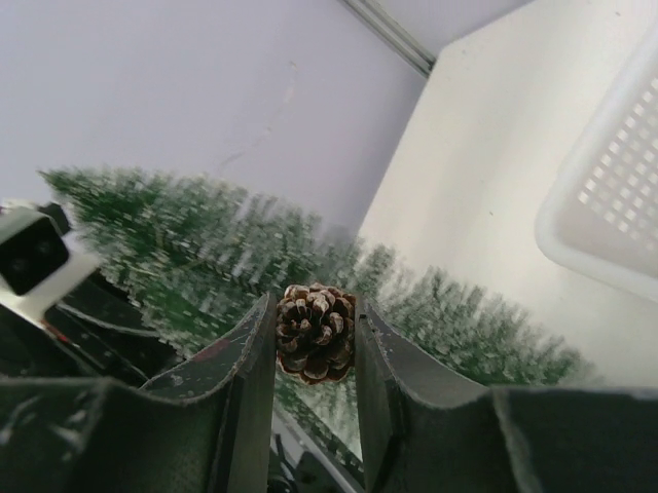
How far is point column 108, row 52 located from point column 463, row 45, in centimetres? Approx. 59.1 centimetres.
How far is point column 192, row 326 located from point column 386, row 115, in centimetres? Approx. 72.5 centimetres.
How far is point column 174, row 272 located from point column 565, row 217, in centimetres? Approx. 26.2 centimetres.
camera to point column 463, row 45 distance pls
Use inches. Approx. 28.4 inches.
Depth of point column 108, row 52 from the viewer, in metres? Approx. 0.600 metres.
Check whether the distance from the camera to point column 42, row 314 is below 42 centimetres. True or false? True.
